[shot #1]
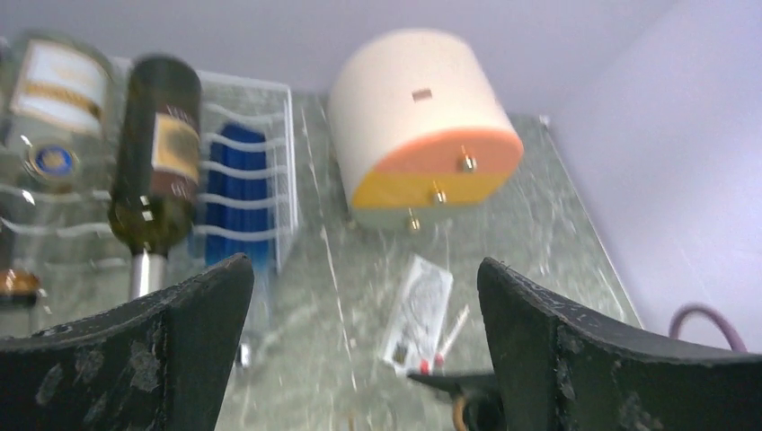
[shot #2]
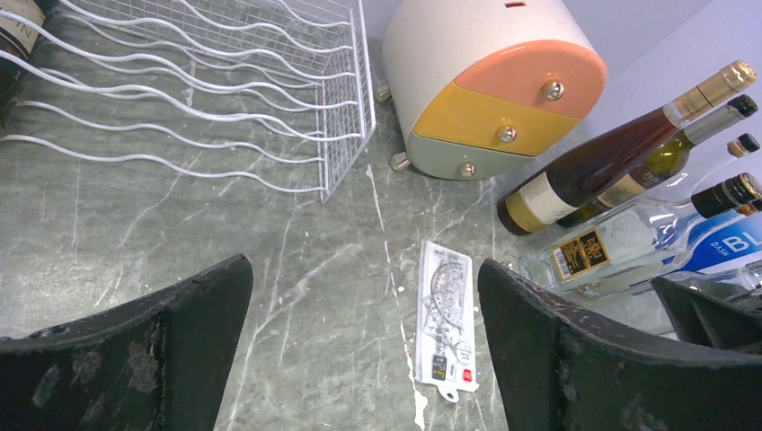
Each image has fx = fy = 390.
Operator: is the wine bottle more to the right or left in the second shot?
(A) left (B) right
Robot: B
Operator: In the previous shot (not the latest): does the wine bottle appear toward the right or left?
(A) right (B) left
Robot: B
